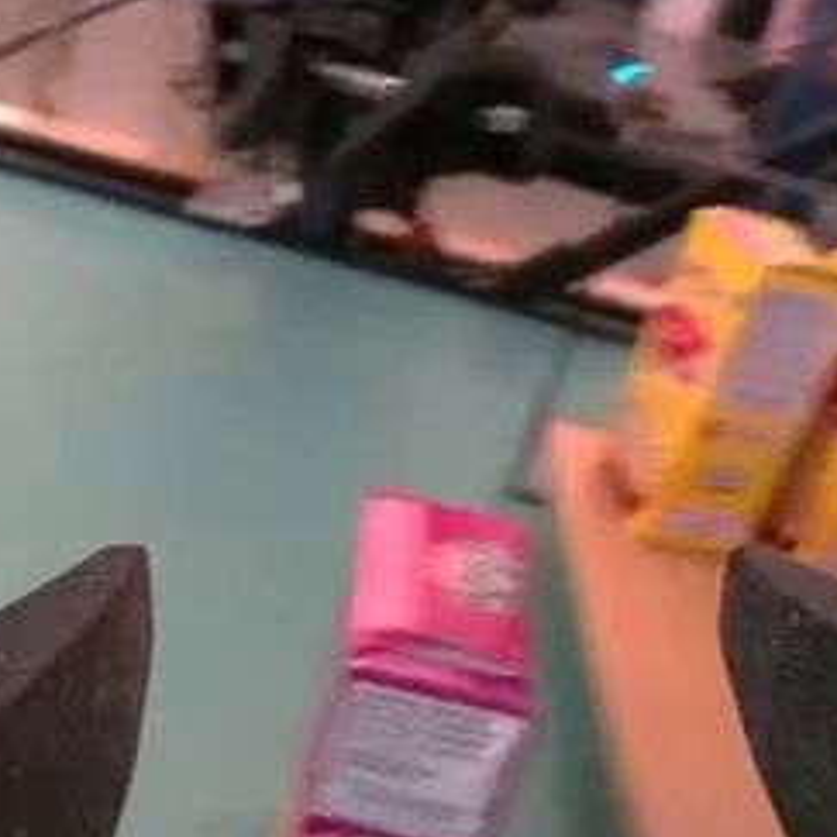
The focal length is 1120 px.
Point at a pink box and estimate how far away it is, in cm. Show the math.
Position in the image: (415, 752)
Endpoints: (309, 745), (516, 798)
Apparent size = sqrt((516 - 309)^2 + (798 - 745)^2) = 214 px
Actual size ≈ 4.4 cm
Distance from the camera = focal length * actual size / apparent size = 1120 * 4.4 / 214 = 23.0 cm
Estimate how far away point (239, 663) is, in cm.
39.4
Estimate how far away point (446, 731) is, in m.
0.223
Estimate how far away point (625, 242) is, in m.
0.755
